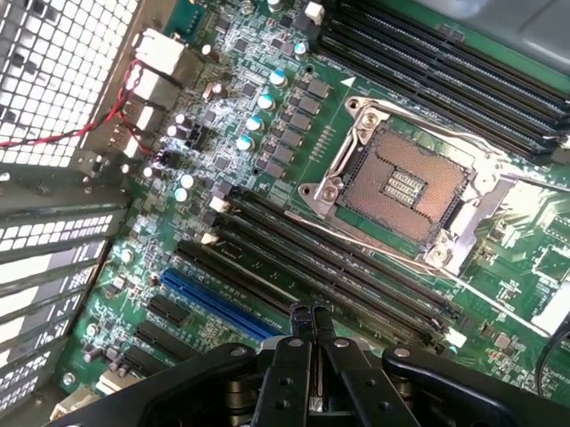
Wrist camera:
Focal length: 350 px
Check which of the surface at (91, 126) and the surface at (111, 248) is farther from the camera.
surface at (111, 248)
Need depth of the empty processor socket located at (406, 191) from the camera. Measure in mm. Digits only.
197
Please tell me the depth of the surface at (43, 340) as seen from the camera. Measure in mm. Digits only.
214
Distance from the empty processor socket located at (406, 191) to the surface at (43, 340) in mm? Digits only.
237
